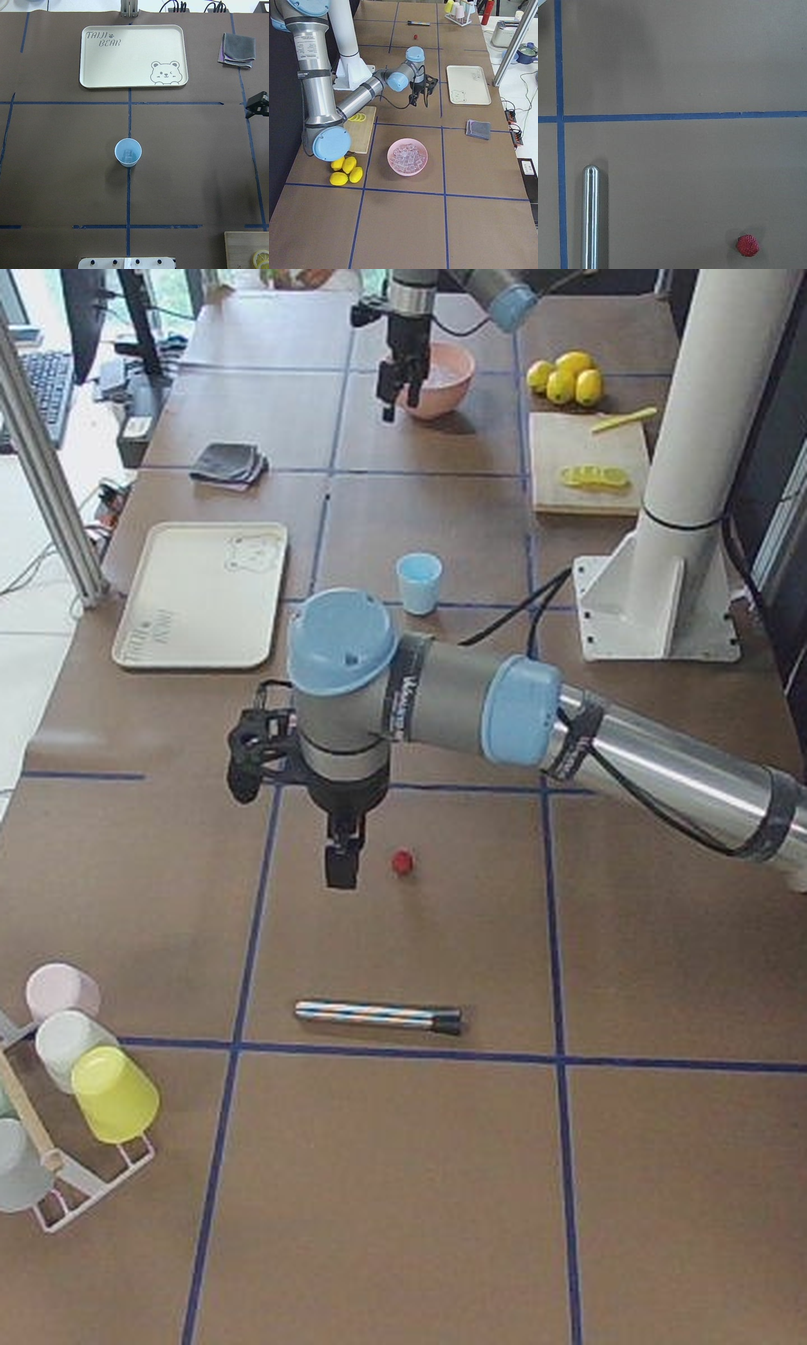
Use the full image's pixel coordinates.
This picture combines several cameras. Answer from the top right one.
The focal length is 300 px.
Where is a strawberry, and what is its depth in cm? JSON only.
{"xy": [746, 244], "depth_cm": 41.9}
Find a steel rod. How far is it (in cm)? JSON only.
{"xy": [589, 239], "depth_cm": 40.8}
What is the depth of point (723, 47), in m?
0.454
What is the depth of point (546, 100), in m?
0.427
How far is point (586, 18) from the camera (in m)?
0.437
